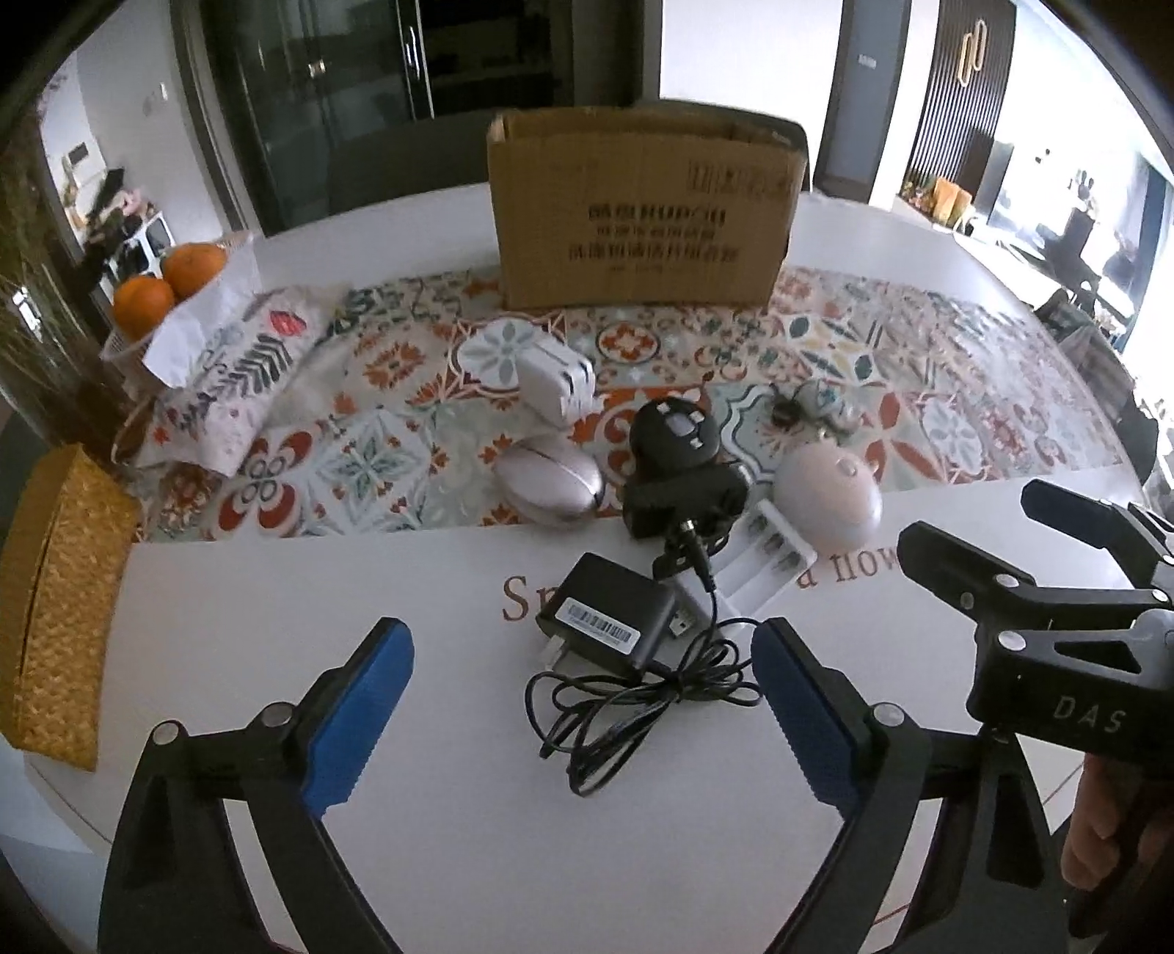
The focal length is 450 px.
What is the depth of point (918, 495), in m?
0.26
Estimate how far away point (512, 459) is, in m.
0.24
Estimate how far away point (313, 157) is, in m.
1.07
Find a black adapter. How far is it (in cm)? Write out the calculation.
Pixel: (609, 614)
Endpoints: (557, 588), (661, 640)
Size in pixels = √((661 − 557)² + (640 − 588)²) = 116 px
True size ≈ 5.3 cm
Depth = focal length × true size ÷ size in pixels = 450 × 5.3 ÷ 116 = 20.6 cm
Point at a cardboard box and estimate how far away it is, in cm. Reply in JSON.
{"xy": [613, 207], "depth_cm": 27.9}
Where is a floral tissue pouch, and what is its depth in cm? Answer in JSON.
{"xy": [205, 422], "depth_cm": 23.9}
